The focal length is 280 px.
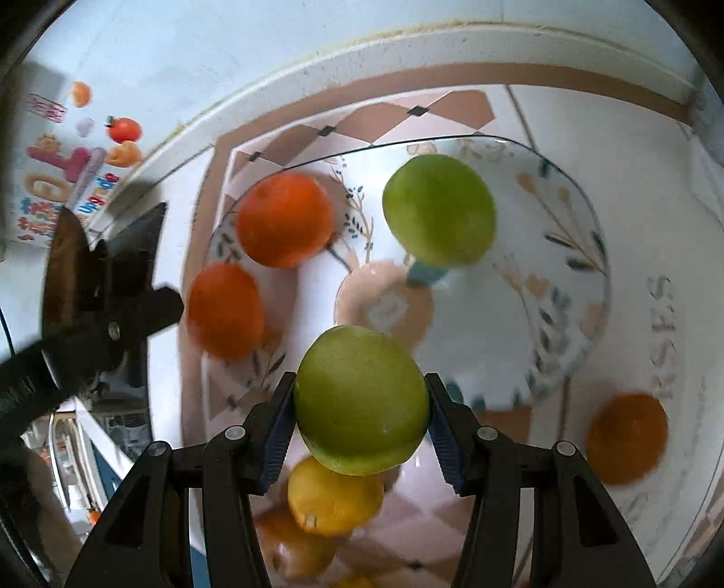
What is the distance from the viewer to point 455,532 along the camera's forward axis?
136 mm

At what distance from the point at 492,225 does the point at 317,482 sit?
157mm

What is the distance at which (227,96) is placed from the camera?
0.22 meters

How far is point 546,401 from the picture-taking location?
0.13 m

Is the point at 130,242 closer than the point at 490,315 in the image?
No

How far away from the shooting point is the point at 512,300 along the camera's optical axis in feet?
0.46

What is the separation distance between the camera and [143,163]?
28.9 cm

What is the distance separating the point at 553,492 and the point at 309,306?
16.9 centimetres

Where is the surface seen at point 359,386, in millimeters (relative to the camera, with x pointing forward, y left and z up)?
(88, 0, -26)

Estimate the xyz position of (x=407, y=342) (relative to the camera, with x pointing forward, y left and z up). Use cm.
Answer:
(15.9, -2.8, -2.0)

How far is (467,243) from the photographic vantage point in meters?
0.12

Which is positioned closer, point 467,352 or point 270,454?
point 270,454

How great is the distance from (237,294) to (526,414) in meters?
0.18

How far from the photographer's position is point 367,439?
83 mm

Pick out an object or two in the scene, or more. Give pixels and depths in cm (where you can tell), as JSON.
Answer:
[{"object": "green apple", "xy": [438, 209], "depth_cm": 11.5}, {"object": "yellow citrus", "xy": [334, 497], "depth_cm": 12.0}, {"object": "darker orange", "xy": [626, 438]}]

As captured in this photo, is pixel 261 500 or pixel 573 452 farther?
pixel 261 500

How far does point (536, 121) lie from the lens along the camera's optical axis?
14.6 cm

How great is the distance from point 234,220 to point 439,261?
16.5 centimetres
